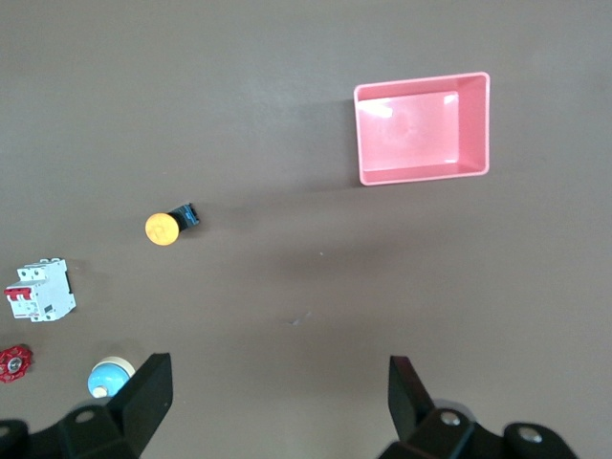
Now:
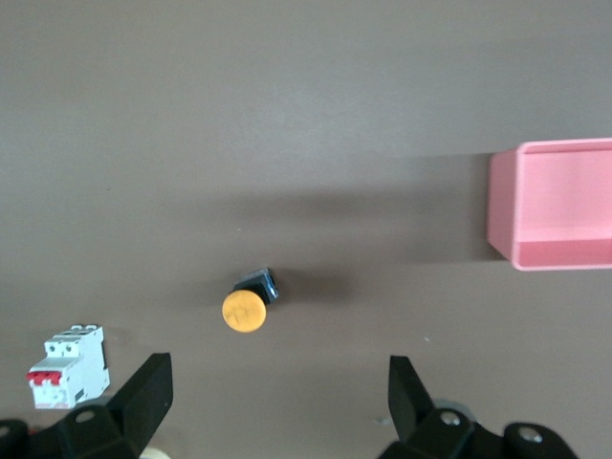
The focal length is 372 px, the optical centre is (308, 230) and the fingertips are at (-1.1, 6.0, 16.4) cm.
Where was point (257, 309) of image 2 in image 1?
[171, 227]
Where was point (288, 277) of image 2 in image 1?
[206, 209]
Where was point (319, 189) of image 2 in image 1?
[224, 136]
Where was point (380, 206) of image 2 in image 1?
[272, 147]
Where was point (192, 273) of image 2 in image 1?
[131, 210]
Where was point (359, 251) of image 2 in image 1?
[259, 185]
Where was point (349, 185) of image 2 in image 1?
[246, 131]
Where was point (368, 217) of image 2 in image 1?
[264, 157]
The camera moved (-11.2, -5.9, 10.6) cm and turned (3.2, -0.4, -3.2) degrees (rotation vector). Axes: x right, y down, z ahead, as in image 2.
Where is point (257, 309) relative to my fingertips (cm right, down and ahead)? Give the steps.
Same point in image 1: (171, 227)
Lens distortion: small
With the camera's turn undone = (171, 227) rotated by (-3.2, 0.4, 3.2) degrees = (174, 240)
Shift in x = 174 - 257 = -83 px
Pixels from centre = 174 - 308 = -134 px
Depth = (focal length · move right - pixels from centre · move ahead) / shift = (372 · (-11.2) - (-134) · 10.6) / (-83) = (-4166.4 - (-1420.4)) / (-83) = -2746 / (-83) = 33.1 cm
Right of the camera = (x - centre x) · depth / focal length = (257 - 308) · 33.1 / 372 = -4.5 cm
Down from the camera = (y - centre y) · depth / focal length = (309 - 230) · 33.1 / 372 = 7.0 cm
From the fingertips = (right, down, depth) - fingertips = (-4.5, 7.0, 33.1) - (-1.1, 6.0, 16.4) = (-3.4, 1.0, 16.7) cm
Between the fingers? no
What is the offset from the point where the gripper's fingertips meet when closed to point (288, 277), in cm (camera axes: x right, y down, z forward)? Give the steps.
Same point in image 1: (206, 209)
Lens distortion: small
With the camera's turn undone = (206, 209) rotated by (-3.2, 0.4, 3.2) degrees = (210, 224)
Shift in x = 210 - 288 = -78 px
Pixels from centre = 210 - 308 = -98 px
Depth = (focal length · move right - pixels from centre · move ahead) / shift = (372 · (-11.2) - (-98) · 10.6) / (-78) = (-4166.4 - (-1038.8)) / (-78) = -3127.6 / (-78) = 40.1 cm
Right of the camera = (x - centre x) · depth / focal length = (288 - 308) · 40.1 / 372 = -2.2 cm
Down from the camera = (y - centre y) · depth / focal length = (277 - 230) · 40.1 / 372 = 5.1 cm
From the fingertips = (right, down, depth) - fingertips = (-2.2, 5.1, 40.1) - (-1.1, 6.0, 16.4) = (-1.1, -0.9, 23.7) cm
Between the fingers? no
